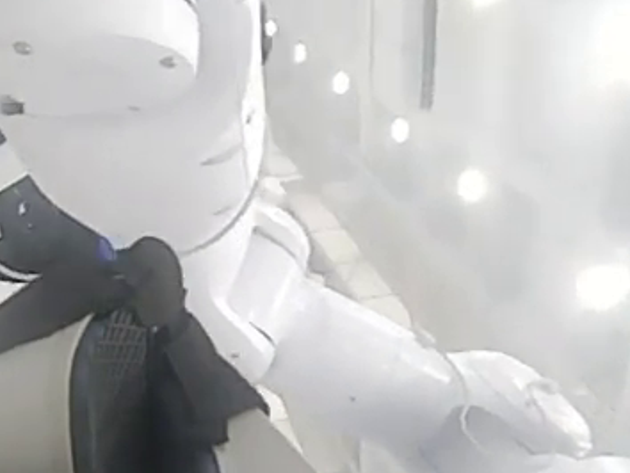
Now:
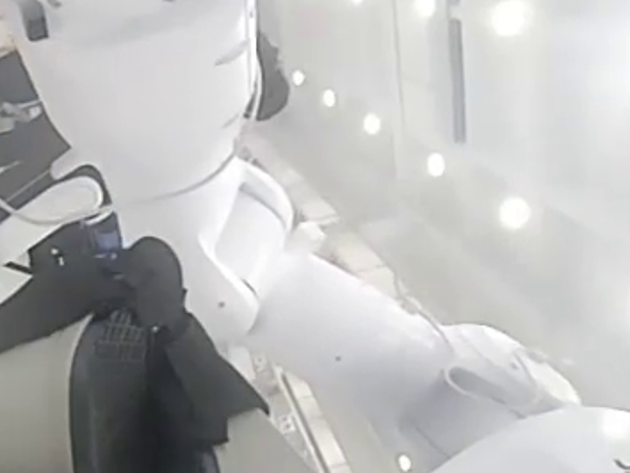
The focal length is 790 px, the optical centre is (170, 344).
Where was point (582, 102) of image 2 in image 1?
[551, 82]
